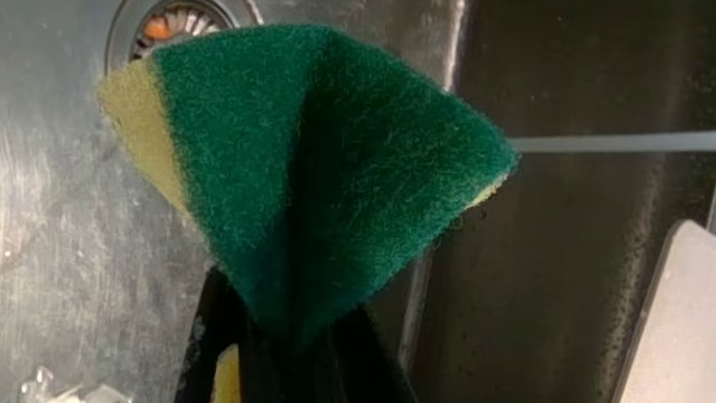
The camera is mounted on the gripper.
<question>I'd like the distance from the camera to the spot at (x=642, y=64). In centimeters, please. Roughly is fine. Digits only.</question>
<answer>58</answer>
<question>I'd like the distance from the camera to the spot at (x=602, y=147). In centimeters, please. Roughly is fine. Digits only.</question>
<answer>59</answer>
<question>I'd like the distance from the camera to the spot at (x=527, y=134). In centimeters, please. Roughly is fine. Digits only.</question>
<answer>62</answer>
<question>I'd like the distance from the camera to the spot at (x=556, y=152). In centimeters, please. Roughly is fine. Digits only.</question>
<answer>61</answer>
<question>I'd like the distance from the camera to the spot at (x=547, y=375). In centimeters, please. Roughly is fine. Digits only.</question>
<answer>60</answer>
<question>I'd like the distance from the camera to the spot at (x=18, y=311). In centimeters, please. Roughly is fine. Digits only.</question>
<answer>44</answer>
